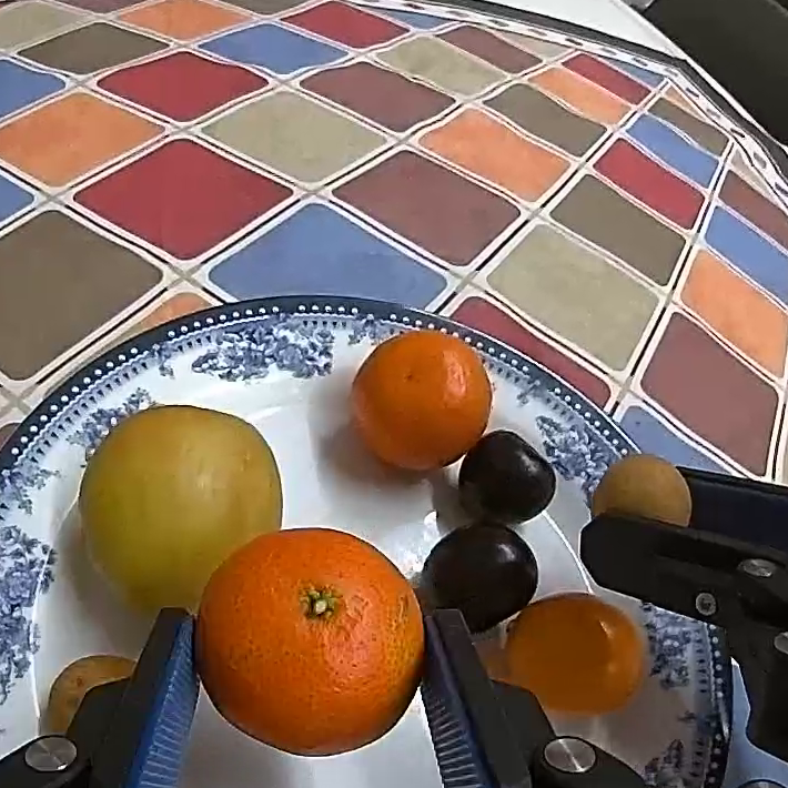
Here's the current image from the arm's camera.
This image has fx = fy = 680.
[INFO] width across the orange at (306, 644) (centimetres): 4
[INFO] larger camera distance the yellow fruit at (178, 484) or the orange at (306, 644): yellow fruit
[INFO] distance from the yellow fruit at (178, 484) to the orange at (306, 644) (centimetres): 5
